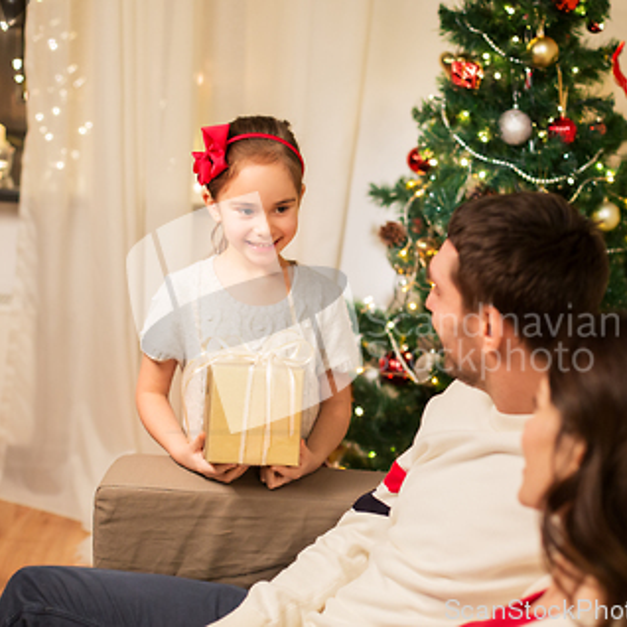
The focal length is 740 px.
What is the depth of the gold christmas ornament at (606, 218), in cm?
179.9
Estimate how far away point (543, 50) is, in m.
1.73
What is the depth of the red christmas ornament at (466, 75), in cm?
180.5
